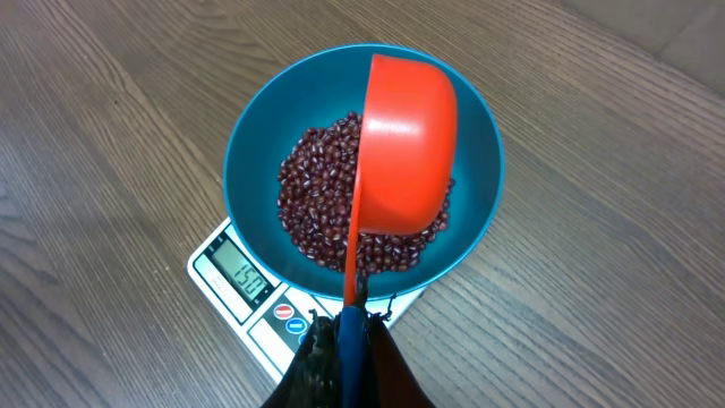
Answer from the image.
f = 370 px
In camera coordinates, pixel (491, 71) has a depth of 353 millimetres.
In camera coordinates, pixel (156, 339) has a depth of 296 millimetres.
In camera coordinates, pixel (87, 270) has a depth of 321 millimetres.
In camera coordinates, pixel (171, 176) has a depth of 345 millimetres.
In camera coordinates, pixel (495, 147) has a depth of 215 millimetres.
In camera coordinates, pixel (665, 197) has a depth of 297 millimetres.
